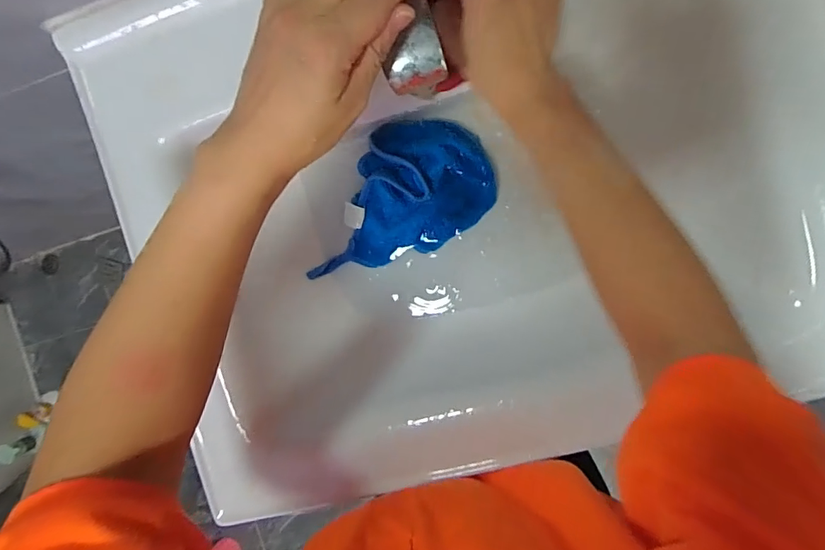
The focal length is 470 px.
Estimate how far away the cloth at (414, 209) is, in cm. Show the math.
Edge pixels: (307, 276), (477, 137)
Real span ≈ 23.5 cm
Span in the image = √((477 - 307)² + (276 - 137)²) = 220 px
Distance from the camera = focal length × real span / span in the image = 470 × 23.5 / 220 = 50.2 cm
